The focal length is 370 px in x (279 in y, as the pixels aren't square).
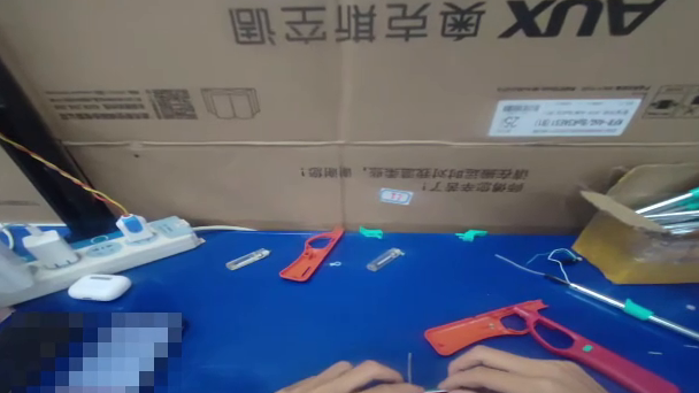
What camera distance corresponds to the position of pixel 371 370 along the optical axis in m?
0.254

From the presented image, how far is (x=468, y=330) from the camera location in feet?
1.106

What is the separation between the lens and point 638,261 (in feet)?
1.331

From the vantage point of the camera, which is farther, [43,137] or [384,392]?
[43,137]

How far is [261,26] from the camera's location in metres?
0.404

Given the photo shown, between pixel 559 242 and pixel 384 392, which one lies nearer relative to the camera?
pixel 384 392

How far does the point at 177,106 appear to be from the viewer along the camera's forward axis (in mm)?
454

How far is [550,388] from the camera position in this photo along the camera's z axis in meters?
0.213

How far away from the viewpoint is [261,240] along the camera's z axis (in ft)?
1.690

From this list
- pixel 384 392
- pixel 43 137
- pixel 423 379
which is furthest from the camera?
pixel 43 137

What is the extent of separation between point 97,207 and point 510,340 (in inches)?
23.48

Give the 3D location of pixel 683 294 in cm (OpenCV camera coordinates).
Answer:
(38.9, 15.1, 40.8)

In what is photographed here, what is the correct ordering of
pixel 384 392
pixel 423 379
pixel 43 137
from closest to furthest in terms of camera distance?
pixel 384 392
pixel 423 379
pixel 43 137

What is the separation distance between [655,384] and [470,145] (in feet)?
1.179

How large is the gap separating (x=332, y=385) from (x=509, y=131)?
39.6 centimetres

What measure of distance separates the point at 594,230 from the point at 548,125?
18.4cm

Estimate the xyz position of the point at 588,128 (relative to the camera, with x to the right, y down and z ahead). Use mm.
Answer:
(264, -93, 442)

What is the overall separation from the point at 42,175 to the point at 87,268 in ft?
0.622

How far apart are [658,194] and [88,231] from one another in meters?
0.785

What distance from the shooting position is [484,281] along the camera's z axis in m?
0.424

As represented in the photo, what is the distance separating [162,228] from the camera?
50.5cm

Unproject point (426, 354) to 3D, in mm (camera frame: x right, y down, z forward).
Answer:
(73, 196, 312)

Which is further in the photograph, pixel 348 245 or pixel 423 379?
pixel 348 245
